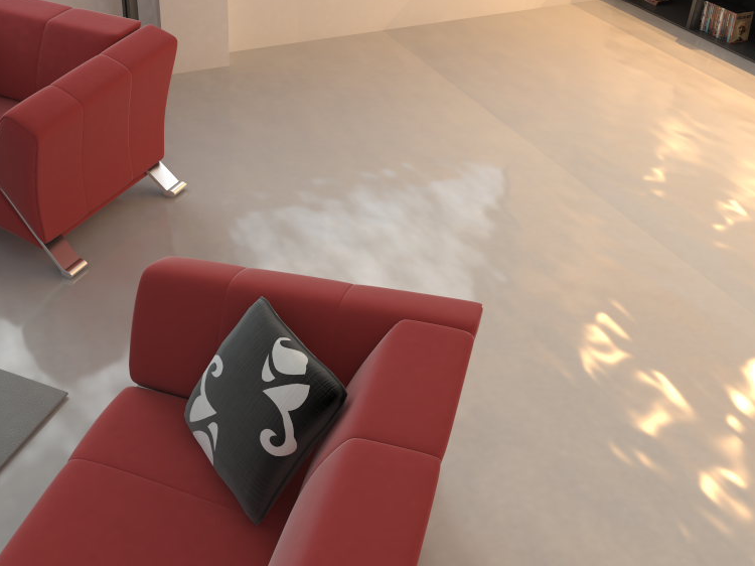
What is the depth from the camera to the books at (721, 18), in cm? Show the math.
Opposite edges: (727, 2), (719, 38)
Actual size across the view ≈ 23.2 cm
Size in pixels = √((727 − 719)² + (38 − 2)²) = 37 px
Focal length ≈ 890 px
Depth = focal length × actual size ÷ size in pixels = 890 × 23.2 ÷ 37 = 558.1 cm
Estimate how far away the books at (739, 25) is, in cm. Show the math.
Opposite edges: (731, 11), (731, 43)
Actual size across the view ≈ 19.5 cm
Size in pixels = 43 − 11 = 32 px
Depth = focal length × actual size ÷ size in pixels = 890 × 19.5 ÷ 32 = 542.3 cm
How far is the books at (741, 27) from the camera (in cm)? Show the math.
Opposite edges: (752, 11), (727, 41)
Actual size across the view ≈ 24.4 cm
Size in pixels = √((752 − 727)² + (41 − 11)²) = 39 px
Depth = focal length × actual size ÷ size in pixels = 890 × 24.4 ÷ 39 = 556.8 cm
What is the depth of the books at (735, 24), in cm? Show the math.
Opposite edges: (730, 10), (730, 43)
Actual size across the view ≈ 20.2 cm
Size in pixels = 43 − 10 = 33 px
Depth = focal length × actual size ÷ size in pixels = 890 × 20.2 ÷ 33 = 544.8 cm
